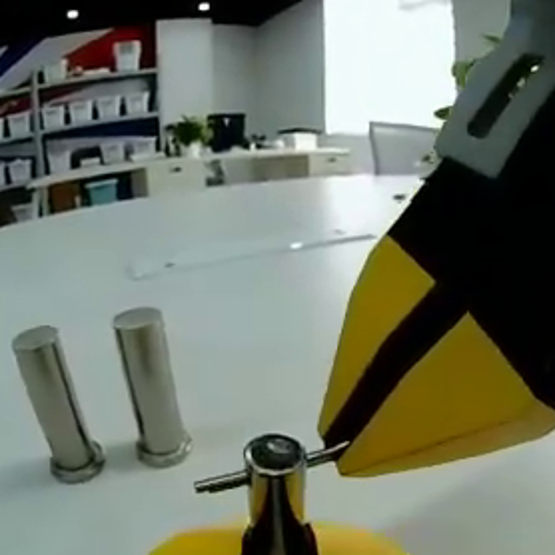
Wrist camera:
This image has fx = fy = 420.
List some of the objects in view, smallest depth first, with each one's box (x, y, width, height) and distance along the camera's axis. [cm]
gray chair: [369, 122, 70, 54]; 152.3 cm
green potted plant: [168, 116, 44, 42]; 300.7 cm
white storage bin: [6, 112, 26, 28]; 388.8 cm
white storage bin: [42, 104, 24, 26]; 397.7 cm
white storage bin: [114, 40, 28, 32]; 410.5 cm
white storage bin: [6, 158, 26, 28]; 411.5 cm
white storage bin: [96, 96, 26, 24]; 421.4 cm
white storage bin: [46, 150, 26, 26]; 426.4 cm
white storage bin: [130, 138, 28, 24]; 460.5 cm

